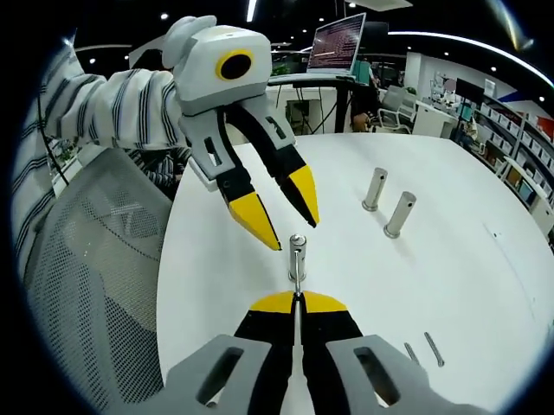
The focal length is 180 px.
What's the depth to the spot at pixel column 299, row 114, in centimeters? 218.4 cm
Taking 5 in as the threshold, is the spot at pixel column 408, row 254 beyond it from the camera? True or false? true
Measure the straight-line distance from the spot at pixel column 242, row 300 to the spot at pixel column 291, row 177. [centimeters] 12.8 cm
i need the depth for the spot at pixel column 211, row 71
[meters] 0.087 m
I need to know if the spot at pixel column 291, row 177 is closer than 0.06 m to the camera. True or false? false
